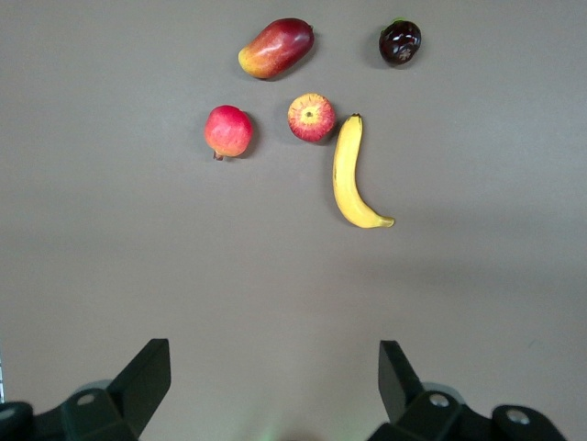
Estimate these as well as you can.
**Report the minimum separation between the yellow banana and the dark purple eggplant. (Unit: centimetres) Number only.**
8.5

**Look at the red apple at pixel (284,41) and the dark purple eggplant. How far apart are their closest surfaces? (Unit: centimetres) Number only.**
9.6

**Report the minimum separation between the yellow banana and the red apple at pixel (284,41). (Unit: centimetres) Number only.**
11.6

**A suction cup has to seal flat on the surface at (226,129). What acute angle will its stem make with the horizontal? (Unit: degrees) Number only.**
83

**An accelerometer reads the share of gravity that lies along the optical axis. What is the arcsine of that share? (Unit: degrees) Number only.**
79

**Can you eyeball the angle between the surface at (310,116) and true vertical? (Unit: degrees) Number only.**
87

